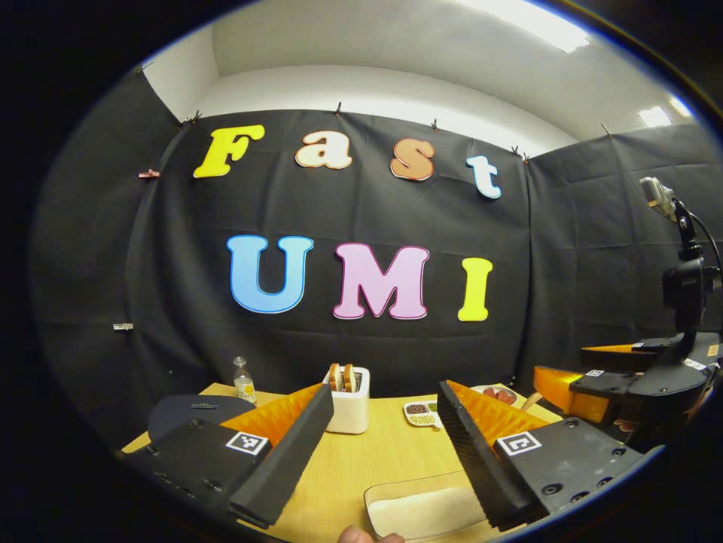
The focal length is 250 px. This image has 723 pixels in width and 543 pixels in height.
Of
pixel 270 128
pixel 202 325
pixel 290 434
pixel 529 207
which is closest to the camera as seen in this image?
pixel 290 434

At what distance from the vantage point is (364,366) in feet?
2.85

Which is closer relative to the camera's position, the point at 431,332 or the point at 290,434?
the point at 290,434

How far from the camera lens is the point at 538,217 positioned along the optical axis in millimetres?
958

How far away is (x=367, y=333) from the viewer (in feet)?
2.91

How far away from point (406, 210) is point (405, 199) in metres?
0.06

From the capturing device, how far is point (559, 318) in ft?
2.65

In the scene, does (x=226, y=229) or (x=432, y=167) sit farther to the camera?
(x=432, y=167)

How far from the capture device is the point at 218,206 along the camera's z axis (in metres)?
0.85

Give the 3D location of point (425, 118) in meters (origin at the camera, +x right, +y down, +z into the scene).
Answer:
(0.307, -0.940, 1.030)

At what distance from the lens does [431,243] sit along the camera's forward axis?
3.097ft

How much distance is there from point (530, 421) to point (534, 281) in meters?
1.14

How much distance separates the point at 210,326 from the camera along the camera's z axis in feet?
2.63

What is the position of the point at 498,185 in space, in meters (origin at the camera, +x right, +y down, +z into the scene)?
(0.649, -0.487, 0.980)

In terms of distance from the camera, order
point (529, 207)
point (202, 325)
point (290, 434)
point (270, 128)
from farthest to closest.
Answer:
1. point (529, 207)
2. point (270, 128)
3. point (202, 325)
4. point (290, 434)

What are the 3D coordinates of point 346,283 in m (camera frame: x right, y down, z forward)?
(-0.058, 0.049, 0.898)

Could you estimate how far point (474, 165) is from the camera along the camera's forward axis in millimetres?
967

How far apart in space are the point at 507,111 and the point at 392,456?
2222 millimetres

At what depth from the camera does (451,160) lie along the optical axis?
988 millimetres

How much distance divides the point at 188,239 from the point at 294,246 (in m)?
0.48

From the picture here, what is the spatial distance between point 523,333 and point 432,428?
74.5cm

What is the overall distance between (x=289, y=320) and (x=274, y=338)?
103 mm
